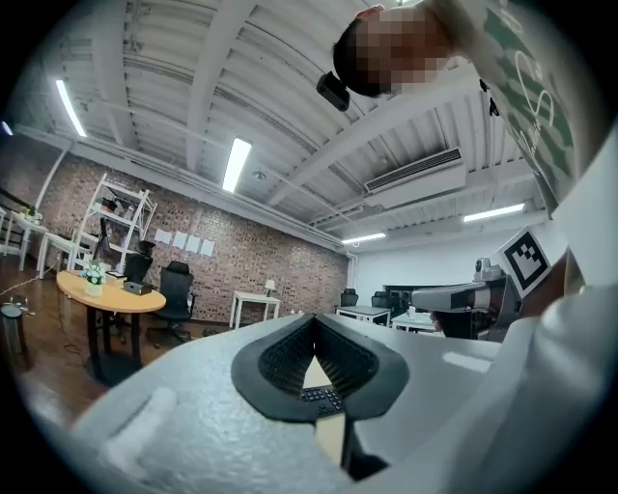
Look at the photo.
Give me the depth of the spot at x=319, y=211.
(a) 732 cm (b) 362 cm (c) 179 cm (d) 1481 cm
(b) 362 cm
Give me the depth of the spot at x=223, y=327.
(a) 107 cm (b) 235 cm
(b) 235 cm
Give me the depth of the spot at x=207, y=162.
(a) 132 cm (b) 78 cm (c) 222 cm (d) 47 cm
(c) 222 cm
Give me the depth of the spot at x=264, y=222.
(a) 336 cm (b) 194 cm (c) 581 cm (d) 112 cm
(a) 336 cm
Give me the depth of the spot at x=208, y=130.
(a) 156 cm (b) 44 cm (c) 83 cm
(a) 156 cm
